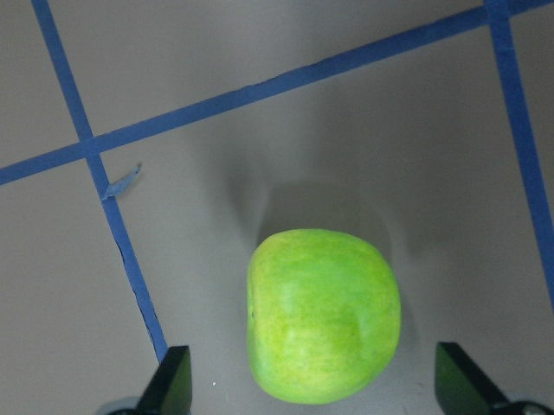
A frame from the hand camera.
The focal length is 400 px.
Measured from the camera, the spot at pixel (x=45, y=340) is 26.8cm away.
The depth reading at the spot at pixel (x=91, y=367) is 26.7cm.
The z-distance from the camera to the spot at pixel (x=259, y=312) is 17.4cm.
